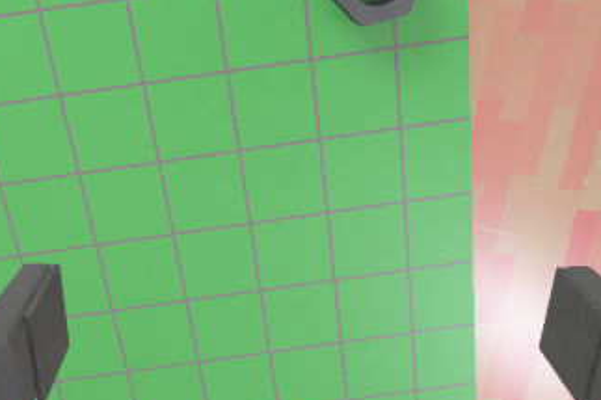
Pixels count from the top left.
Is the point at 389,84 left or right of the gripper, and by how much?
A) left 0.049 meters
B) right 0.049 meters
B
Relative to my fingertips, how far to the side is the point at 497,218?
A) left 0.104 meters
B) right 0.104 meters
B
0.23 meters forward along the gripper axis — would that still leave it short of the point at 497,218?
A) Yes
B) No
B
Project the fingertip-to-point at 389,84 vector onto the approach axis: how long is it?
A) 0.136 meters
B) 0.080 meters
A
